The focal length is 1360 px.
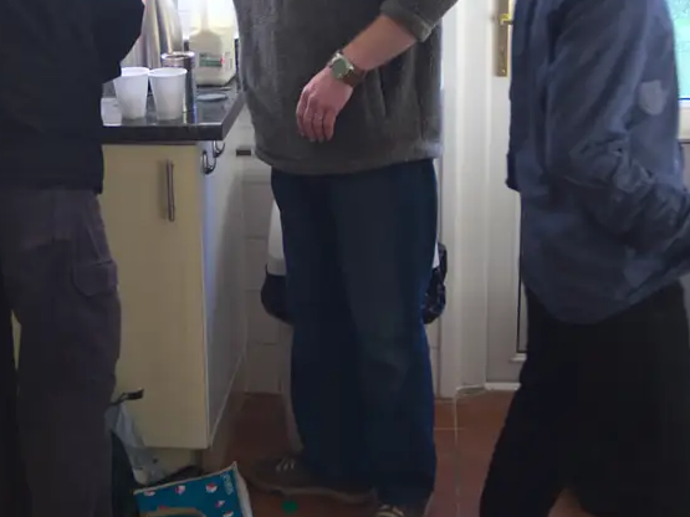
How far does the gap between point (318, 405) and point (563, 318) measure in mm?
905

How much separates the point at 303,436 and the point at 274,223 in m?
0.46

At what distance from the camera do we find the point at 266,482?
2965 millimetres

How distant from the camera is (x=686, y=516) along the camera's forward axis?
2144mm

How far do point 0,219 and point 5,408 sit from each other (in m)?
0.43

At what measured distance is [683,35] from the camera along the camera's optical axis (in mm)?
3178

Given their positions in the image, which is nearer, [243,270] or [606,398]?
[606,398]

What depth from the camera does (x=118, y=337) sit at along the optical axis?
236 cm

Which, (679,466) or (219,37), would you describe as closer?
(679,466)

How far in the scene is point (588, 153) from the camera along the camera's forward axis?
6.23 ft

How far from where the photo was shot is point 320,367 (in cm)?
284

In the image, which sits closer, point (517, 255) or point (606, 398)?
point (606, 398)

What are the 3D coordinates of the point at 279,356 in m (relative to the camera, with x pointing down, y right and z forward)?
(0.23, -0.16, 3.29)

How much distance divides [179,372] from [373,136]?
69cm

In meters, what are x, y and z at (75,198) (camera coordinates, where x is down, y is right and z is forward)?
(-0.10, -0.45, 2.24)

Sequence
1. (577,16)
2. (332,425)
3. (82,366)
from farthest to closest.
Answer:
(332,425) > (82,366) > (577,16)

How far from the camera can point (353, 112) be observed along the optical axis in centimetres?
249

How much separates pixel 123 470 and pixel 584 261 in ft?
3.90

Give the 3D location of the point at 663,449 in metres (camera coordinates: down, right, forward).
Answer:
(0.28, 0.48, 2.09)

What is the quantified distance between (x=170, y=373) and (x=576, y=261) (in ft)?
3.61

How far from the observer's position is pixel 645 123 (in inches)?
76.6

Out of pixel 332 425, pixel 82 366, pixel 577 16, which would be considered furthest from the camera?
pixel 332 425

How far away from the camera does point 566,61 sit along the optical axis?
6.23 ft
